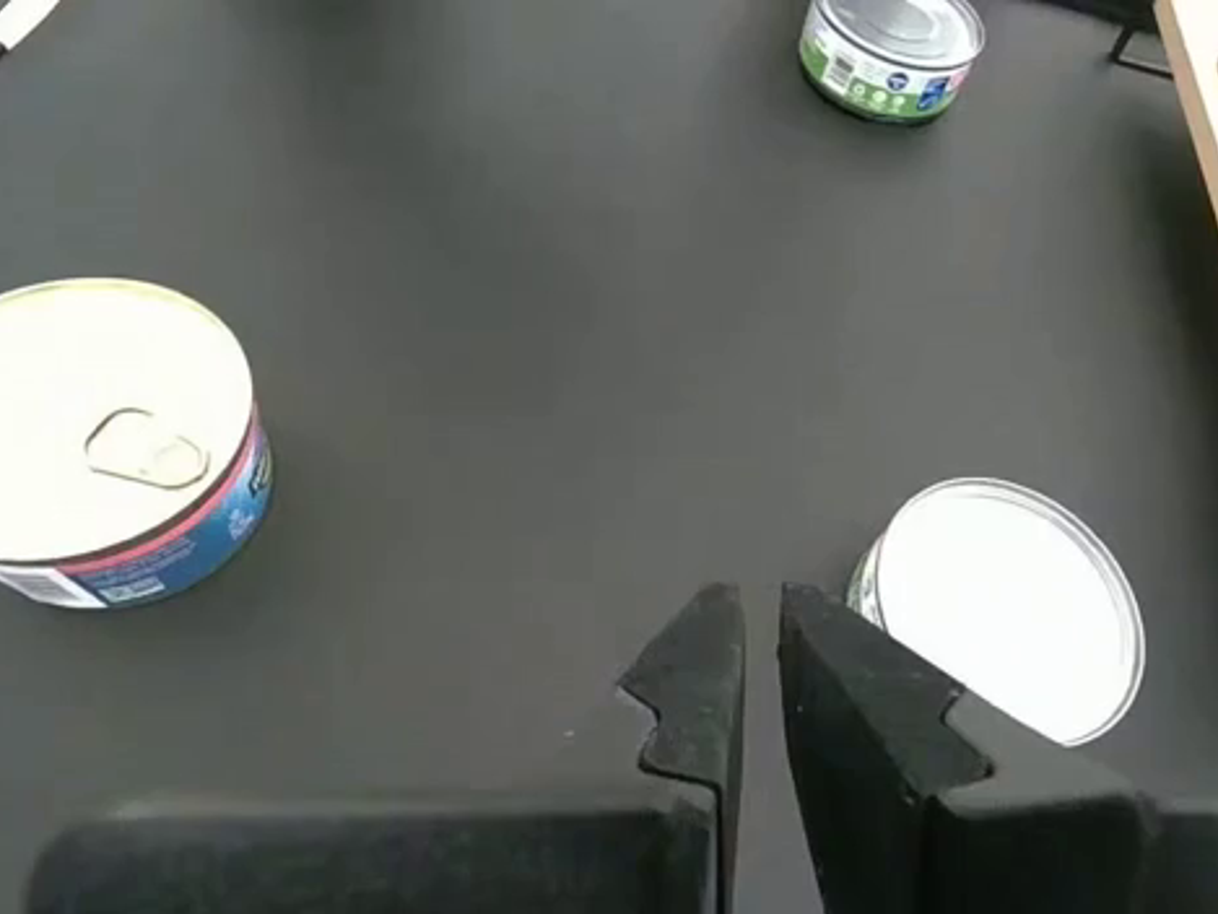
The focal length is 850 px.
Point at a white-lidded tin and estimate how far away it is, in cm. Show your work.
Location: (68, 458)
Edge pixels: (24, 288), (103, 605)
Size in the image = sqrt((103 - 24)^2 + (605 - 288)^2) = 327 px
Physical size: about 8.8 cm
Distance = focal length * physical size / size in the image = 850 * 8.8 / 327 = 22.9 cm
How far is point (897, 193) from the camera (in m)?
0.389
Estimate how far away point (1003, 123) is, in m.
0.436
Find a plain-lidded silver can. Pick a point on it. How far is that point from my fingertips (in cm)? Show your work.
Where the fingertips would meet: pixel (763, 615), depth: about 10.9 cm
Plain-lidded silver can: pixel (889, 50), depth: about 38.5 cm
Forward = object depth - fingertip depth = 38.5 - 10.9 = 27.6 cm
Right of the fingertips: about 8.5 cm
Down from the fingertips: about -21.2 cm
Distance = sqrt(forward^2 + right^2 + down^2) = sqrt(27.6^2 + 8.5^2 + (-21.2)^2) = 35.8 cm
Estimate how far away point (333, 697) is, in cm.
23.2
